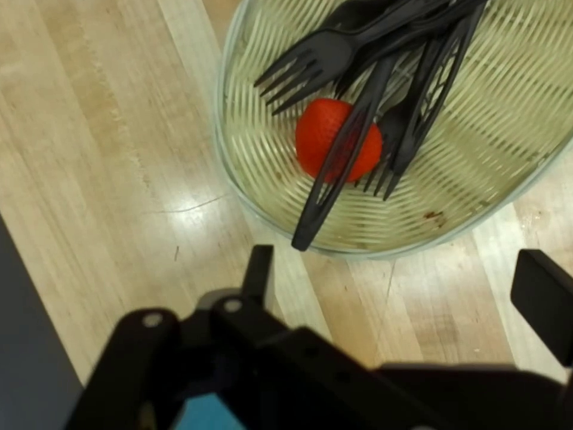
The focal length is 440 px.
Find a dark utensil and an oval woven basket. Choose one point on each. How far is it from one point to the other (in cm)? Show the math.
Dark utensil: at (353, 132), depth ≈ 20.8 cm
Oval woven basket: at (557, 54), depth ≈ 21.4 cm
Gap across the image ≈ 10.8 cm
Depth gap = 21.4 - 20.8 = 0.6 cm
Straight-line distance = √(gap across the image² + depth gap²) = √(10.8² + 0.6²) = 10.8 cm
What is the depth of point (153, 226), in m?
0.308
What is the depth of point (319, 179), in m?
0.203
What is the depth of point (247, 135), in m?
0.227
